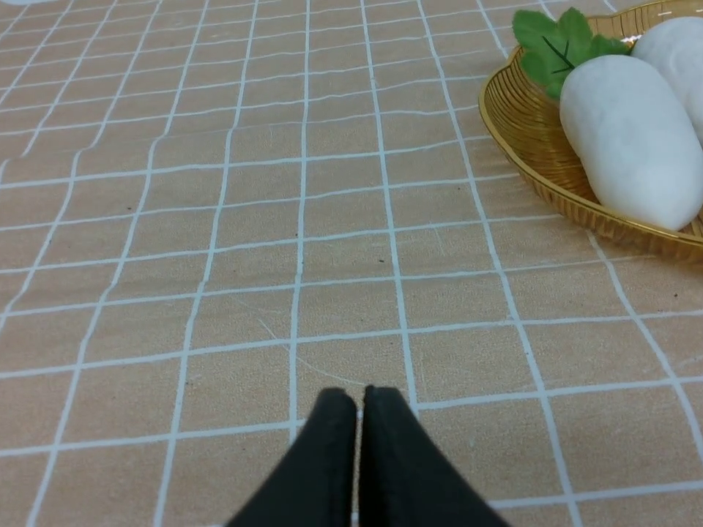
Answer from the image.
So how far away from us is the amber plate located at (530,146) in this picture? Tell me briefly.
375 mm from the camera.

how far is it point (214,130) to the amber plate located at (530,146)
Tell me briefly.
Somewhere around 205 mm.

Are the camera and point (89,483) separated by more than 500 mm?
Nope.

Measured from the camera, is point (334,378) farther than point (66,244)?
Nope.

Does the camera see point (208,225) from a shorter distance than point (245,140)?
Yep.

What depth does the camera see point (559,66) at? Tell me briefly.
That's 392 mm.

